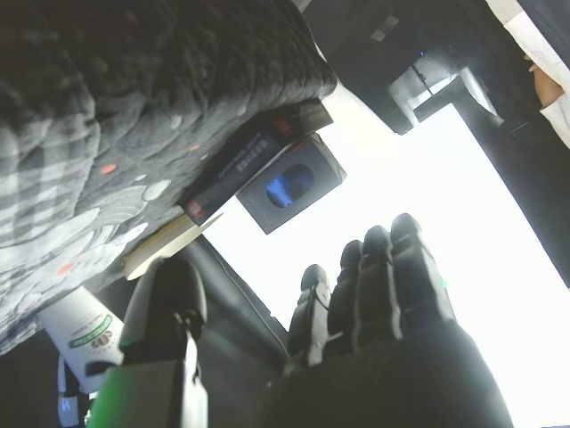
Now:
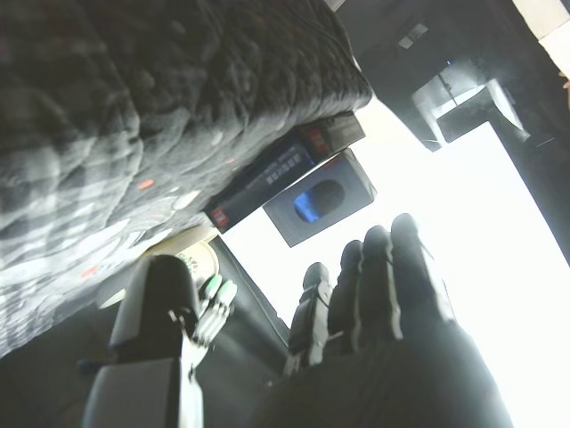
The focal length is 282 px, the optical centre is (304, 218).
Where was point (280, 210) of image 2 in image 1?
[254, 198]
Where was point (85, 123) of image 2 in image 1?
[41, 106]
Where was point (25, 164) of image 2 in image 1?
out of view
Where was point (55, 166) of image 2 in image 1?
[13, 146]
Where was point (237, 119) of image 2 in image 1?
[195, 104]
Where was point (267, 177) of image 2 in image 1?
[237, 165]
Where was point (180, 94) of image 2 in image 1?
[134, 79]
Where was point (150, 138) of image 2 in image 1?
[106, 120]
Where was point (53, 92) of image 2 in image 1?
[7, 77]
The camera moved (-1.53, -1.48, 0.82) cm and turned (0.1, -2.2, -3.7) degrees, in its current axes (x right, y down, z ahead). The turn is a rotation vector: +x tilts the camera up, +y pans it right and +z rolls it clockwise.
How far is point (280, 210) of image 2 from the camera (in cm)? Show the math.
In image 1: (254, 198)
Lens distortion: small
With the camera's turn undone = (254, 198) rotated by (-0.1, 2.2, 3.7) degrees = (266, 196)
Shift in x = 266 - 280 = -14 px
Pixels from centre = 266 - 304 = -38 px
Depth = (focal length · move right - pixels from centre · move ahead) / shift = (282 · (-1.53) - (-38) · 0.82) / (-14) = (-431.46 - (-31.16)) / (-14) = -400.3 / (-14) = 28.6 cm
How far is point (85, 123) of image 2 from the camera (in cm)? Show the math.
In image 1: (41, 106)
Lens distortion: too large to triangulate
Estimated depth ≈ 9.6 cm
